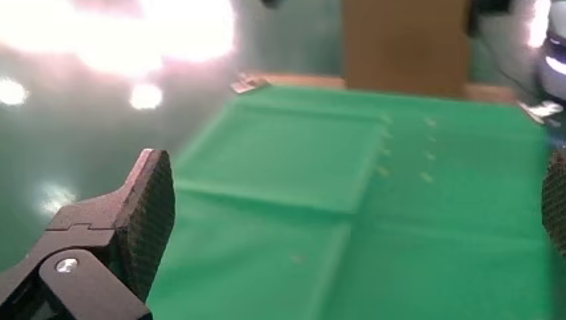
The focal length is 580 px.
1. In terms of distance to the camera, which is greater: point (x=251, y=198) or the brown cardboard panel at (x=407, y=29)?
The brown cardboard panel at (x=407, y=29).
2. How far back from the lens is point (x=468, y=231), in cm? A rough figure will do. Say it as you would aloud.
Eighty centimetres.
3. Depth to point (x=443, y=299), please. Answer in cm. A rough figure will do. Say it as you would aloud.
Seventy-one centimetres.
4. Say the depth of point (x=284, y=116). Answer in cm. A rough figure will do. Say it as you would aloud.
One hundred six centimetres.
